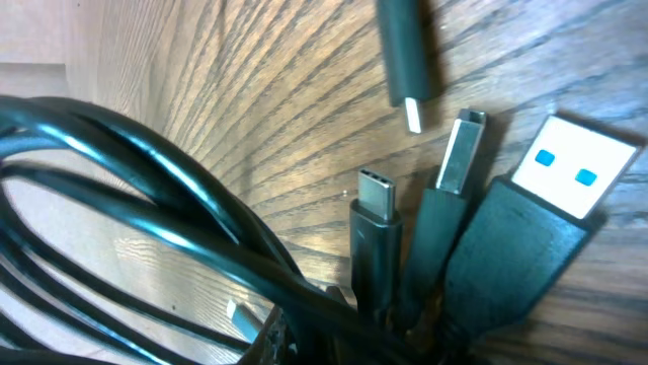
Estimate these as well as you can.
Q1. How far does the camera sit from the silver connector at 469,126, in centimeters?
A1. Along the camera's viewing axis, the silver connector at 469,126 is 6.1 cm out.

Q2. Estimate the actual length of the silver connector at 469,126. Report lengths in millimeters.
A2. In the real world, the longest dimension of the silver connector at 469,126 is about 16 mm.

